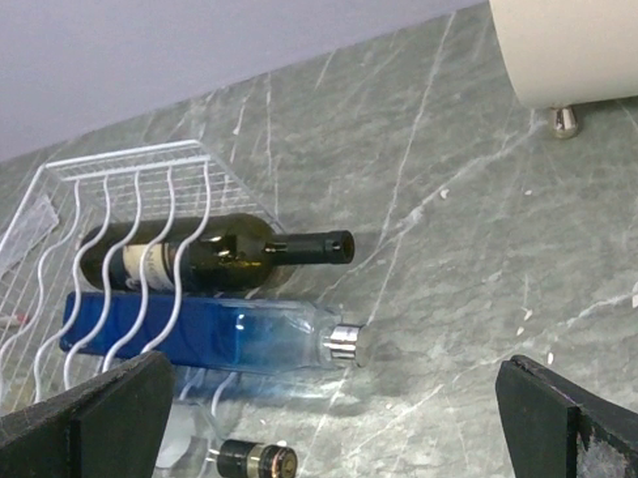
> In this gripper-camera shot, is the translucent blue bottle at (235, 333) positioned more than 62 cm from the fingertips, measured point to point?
No.
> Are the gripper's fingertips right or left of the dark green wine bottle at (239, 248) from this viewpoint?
Right.
